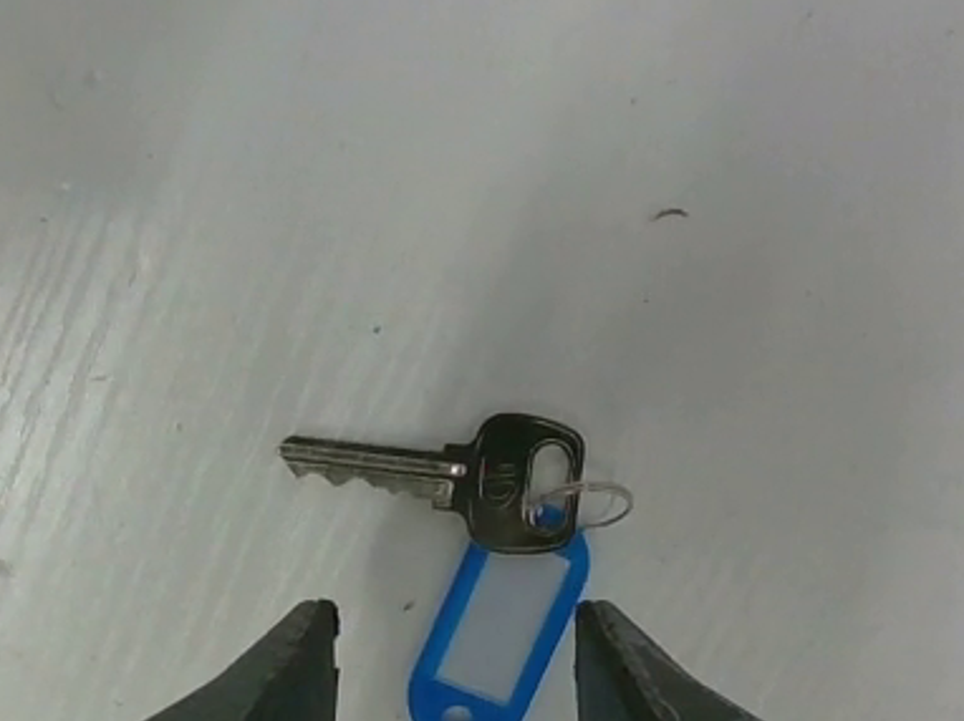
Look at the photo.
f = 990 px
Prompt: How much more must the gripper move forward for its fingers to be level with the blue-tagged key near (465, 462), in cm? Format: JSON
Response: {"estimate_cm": 3.2}

